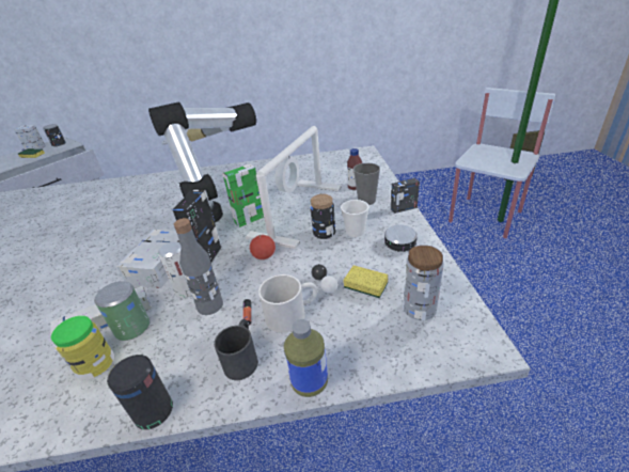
Query: Between the cup at (366, 182) and the mug at (233, 343), how far is it? Measure in centimetres.
Result: 62.1
Query: Between the point at (281, 293) and the point at (234, 193), how far is it? Measure in centimetres.
Result: 37.3
Query: Between the point at (583, 300) and the box at (404, 195), how far is it? Measure in centimetres.
Result: 156.2
